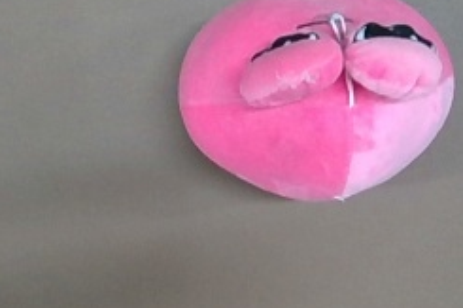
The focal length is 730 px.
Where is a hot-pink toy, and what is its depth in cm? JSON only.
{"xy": [314, 87], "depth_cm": 40.9}
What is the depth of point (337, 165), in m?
0.46
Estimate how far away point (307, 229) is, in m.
0.60
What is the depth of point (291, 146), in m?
0.46
